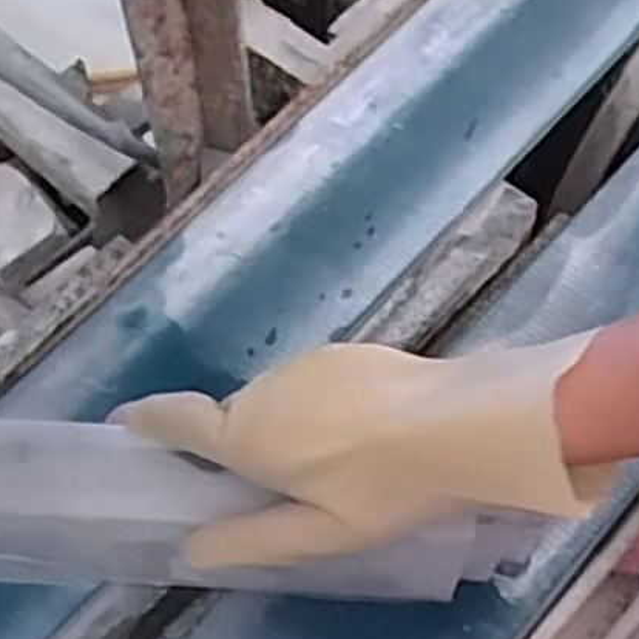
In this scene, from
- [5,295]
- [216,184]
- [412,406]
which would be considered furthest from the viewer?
[5,295]

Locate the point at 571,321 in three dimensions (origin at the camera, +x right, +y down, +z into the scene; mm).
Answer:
(132, 2, 528)

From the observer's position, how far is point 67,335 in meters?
0.529

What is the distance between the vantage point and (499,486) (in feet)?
1.068

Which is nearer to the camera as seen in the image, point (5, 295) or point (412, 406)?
point (412, 406)

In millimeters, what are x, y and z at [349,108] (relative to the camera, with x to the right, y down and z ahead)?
(17, -123, 598)

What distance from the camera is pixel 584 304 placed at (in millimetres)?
534

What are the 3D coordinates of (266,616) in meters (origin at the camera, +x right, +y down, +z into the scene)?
(-0.025, 0.139, 0.452)

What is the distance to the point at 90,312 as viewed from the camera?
533 millimetres

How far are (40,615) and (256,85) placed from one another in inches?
15.77

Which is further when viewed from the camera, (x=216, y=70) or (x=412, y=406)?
(x=216, y=70)

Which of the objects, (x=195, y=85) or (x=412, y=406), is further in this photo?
(x=195, y=85)

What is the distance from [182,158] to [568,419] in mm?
448

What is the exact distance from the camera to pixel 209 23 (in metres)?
0.620

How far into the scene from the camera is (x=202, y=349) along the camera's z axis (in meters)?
0.524

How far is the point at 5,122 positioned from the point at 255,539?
570 mm

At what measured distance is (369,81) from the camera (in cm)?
60.7

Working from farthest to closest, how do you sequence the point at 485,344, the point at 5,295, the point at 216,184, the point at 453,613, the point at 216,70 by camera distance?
the point at 5,295 → the point at 216,70 → the point at 216,184 → the point at 485,344 → the point at 453,613

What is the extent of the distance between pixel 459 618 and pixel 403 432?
162 millimetres

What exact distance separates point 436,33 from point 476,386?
1.132 feet

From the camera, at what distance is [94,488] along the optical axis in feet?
1.247

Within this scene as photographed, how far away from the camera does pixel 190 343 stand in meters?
0.526

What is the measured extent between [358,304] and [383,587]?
15.6 centimetres
